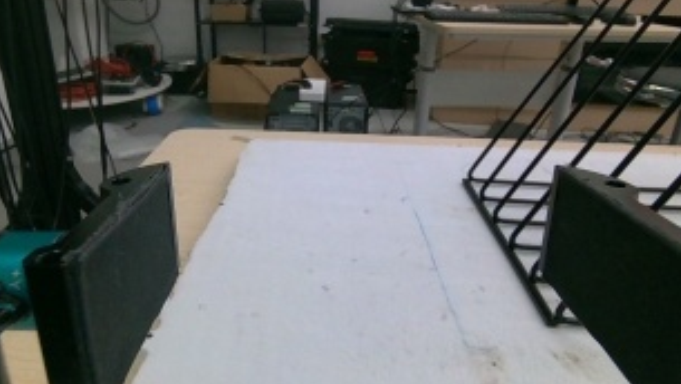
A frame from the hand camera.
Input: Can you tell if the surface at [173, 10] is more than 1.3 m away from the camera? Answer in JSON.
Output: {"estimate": true}
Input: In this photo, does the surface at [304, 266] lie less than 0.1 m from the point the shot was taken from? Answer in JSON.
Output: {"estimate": false}
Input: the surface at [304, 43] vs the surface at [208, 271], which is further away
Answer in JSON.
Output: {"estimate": "surface at [304, 43]"}
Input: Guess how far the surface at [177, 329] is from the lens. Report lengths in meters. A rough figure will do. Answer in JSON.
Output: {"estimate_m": 0.22}
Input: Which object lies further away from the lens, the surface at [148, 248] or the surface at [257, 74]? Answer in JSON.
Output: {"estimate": "surface at [257, 74]"}
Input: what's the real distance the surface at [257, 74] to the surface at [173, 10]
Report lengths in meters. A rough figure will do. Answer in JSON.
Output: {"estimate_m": 1.05}
